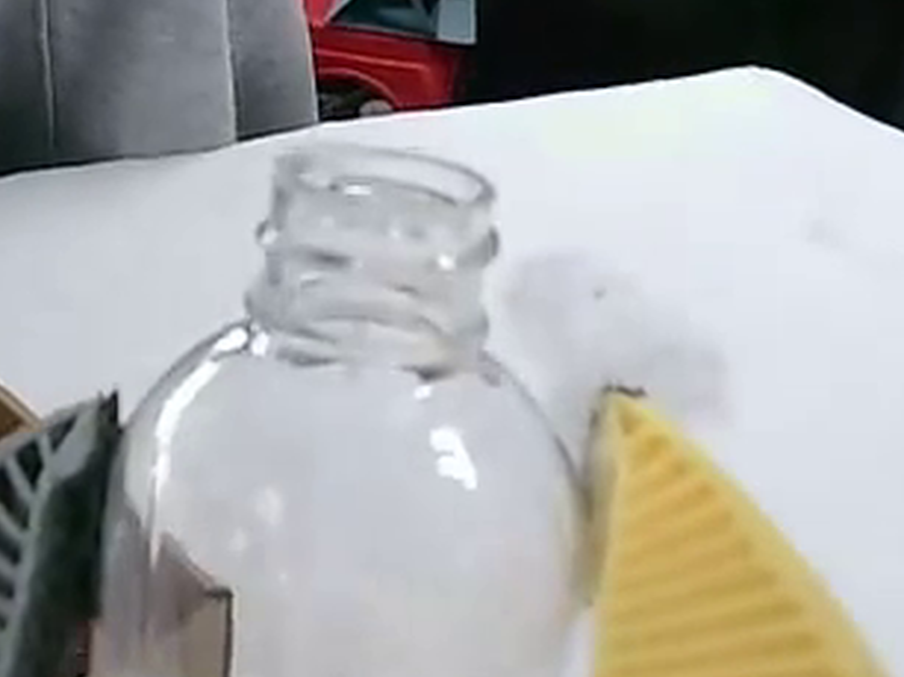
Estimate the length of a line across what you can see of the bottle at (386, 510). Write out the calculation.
True size: about 4.0 cm
Edges: (110, 496), (580, 521)
Size in pixels = sqrt((580 - 110)^2 + (521 - 496)^2) = 471 px
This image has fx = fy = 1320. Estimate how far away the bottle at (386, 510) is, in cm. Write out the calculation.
Distance = focal length * true size / size in pixels = 1320 * 4.0 / 471 = 11.2 cm
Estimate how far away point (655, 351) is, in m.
0.459
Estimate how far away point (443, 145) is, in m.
0.615
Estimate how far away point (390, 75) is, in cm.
174.6
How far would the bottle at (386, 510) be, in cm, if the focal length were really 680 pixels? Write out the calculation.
Distance = focal length * true size / size in pixels = 680 * 4.0 / 471 = 5.8 cm
